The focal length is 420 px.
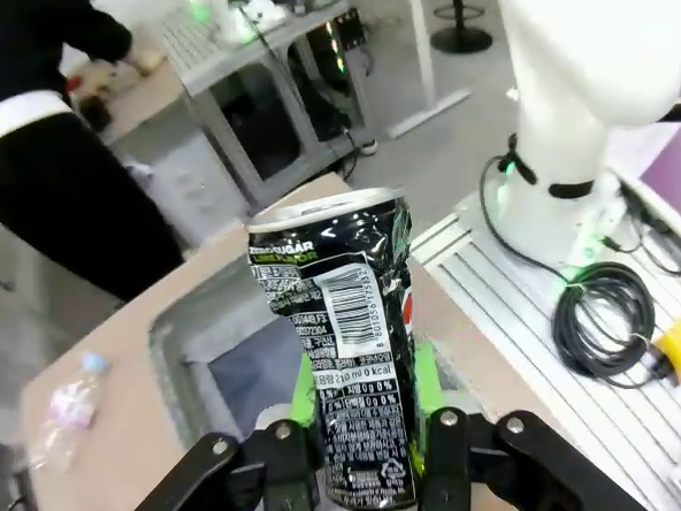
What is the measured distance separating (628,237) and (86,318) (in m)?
1.996

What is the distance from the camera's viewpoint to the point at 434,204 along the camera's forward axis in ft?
5.361

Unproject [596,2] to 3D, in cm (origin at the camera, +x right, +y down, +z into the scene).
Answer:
(18.8, -18.9, 22.5)

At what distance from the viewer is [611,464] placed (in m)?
0.385

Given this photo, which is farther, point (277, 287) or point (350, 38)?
point (350, 38)

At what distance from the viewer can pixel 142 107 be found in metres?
1.209

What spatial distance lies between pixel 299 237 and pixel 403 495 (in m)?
0.084

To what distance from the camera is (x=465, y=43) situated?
7.379 feet

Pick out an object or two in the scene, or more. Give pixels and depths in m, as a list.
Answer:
- small plastic bottle (73, 405): 0.449 m
- basket (181, 329): 0.426 m
- can (347, 320): 0.114 m

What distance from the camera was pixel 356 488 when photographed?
11.4 centimetres

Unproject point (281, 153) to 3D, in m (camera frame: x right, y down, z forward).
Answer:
(-0.254, -0.436, 1.735)

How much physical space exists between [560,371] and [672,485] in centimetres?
23.1

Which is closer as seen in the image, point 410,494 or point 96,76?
point 410,494

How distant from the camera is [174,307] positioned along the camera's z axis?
0.405 meters

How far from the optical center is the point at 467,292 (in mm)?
565

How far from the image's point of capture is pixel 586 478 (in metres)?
0.073

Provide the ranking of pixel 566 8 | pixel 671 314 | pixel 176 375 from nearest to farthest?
pixel 566 8 → pixel 176 375 → pixel 671 314

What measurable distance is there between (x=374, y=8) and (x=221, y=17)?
6.775 ft
